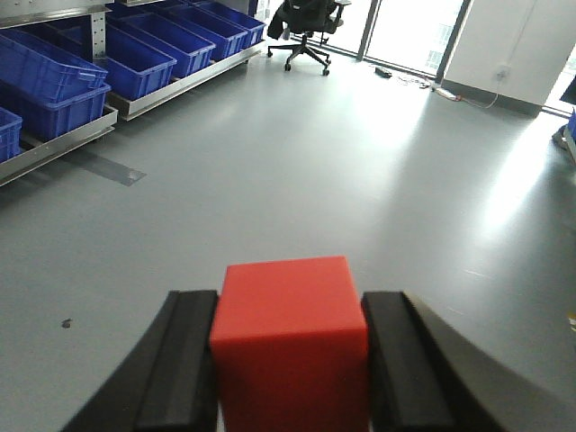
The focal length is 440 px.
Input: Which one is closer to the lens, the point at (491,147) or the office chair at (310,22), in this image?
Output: point at (491,147)
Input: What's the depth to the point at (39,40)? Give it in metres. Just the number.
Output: 1.94
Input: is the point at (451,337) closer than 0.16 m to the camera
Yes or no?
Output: yes
